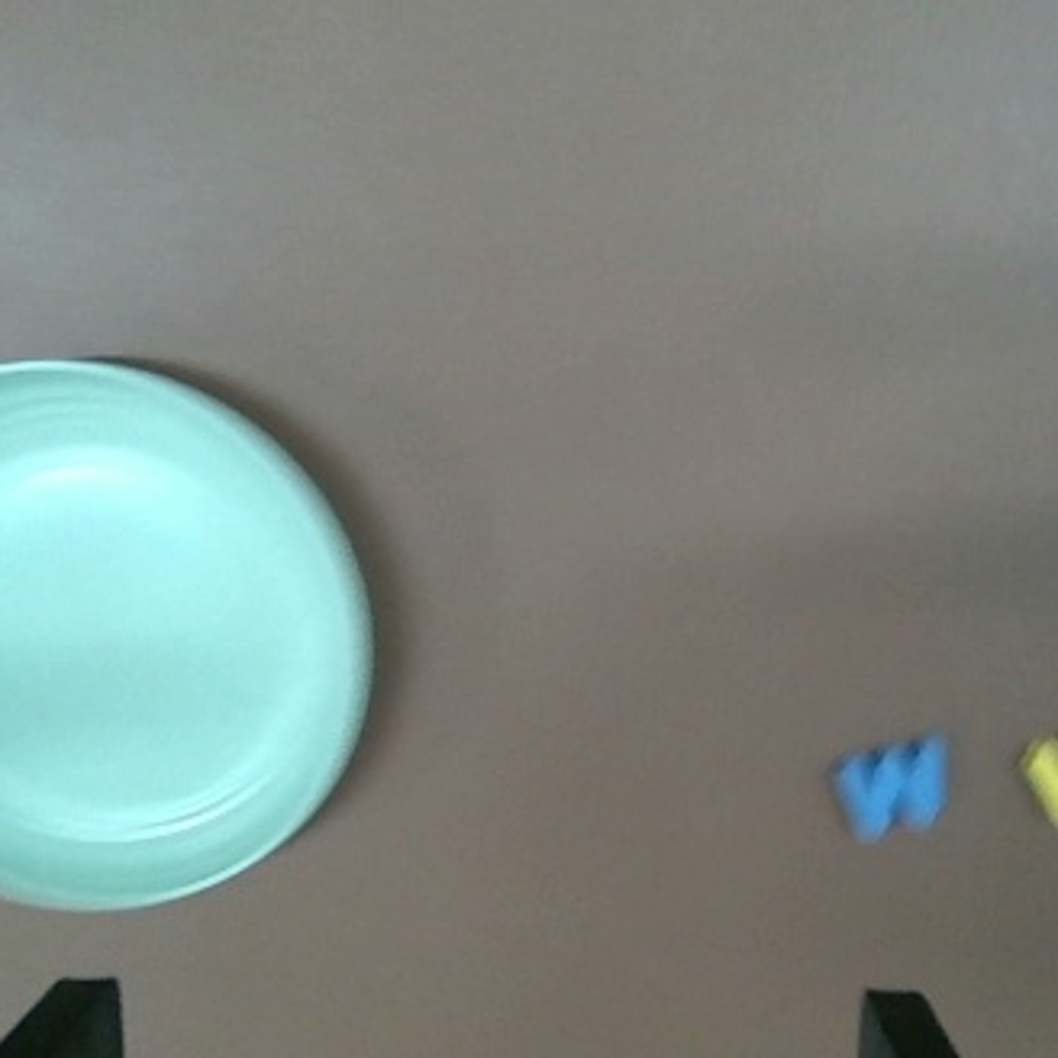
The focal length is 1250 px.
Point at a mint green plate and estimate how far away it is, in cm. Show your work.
Location: (69, 604)
Endpoints: (72, 362), (72, 908)
Size in pixels = 908 - 362 = 546 px
Actual size: about 19.9 cm
Distance from the camera = focal length * actual size / size in pixels = 1250 * 19.9 / 546 = 45.6 cm
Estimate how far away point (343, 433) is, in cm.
44.2
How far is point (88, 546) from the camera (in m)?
0.445
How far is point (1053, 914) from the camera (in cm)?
49.6
